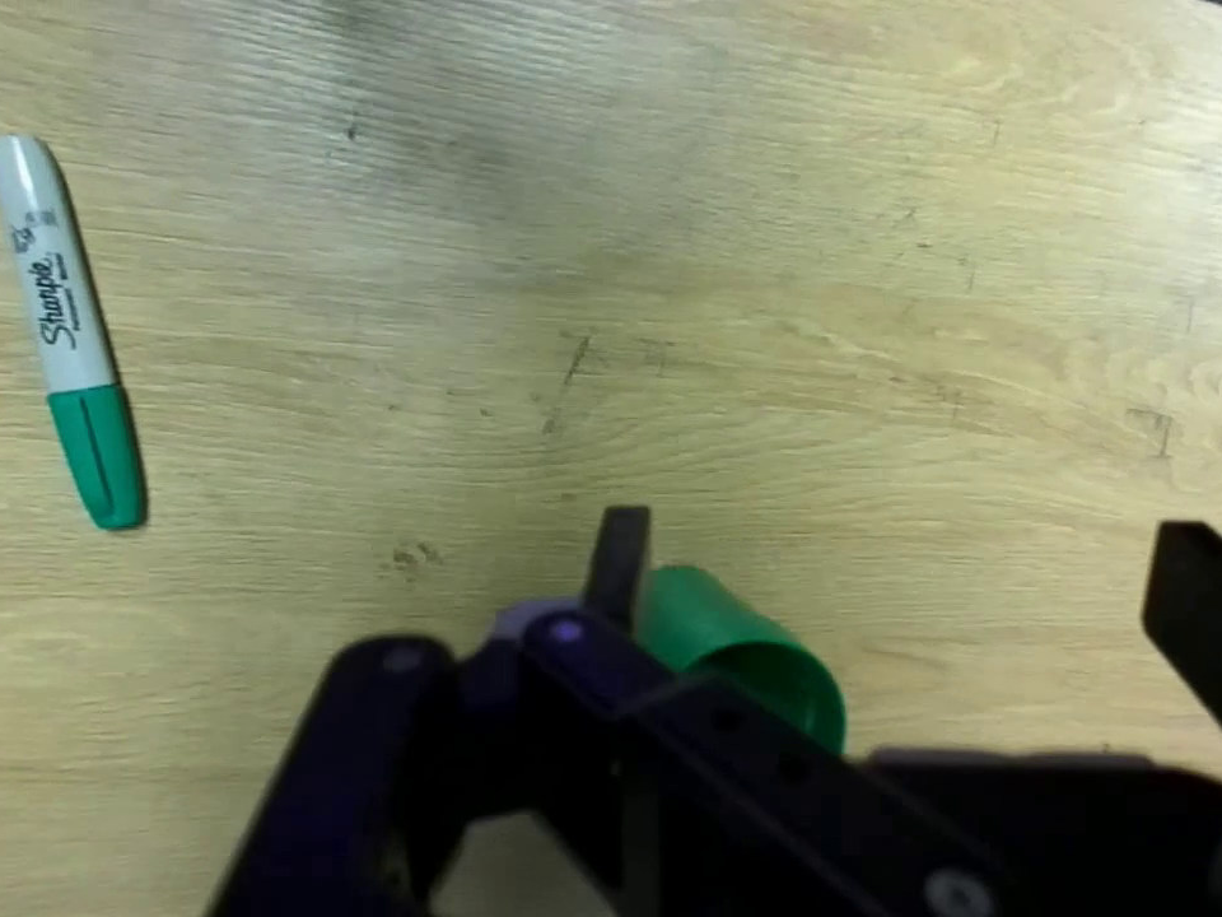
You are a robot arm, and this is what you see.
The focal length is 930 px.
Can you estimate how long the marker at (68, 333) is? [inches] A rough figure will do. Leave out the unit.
6

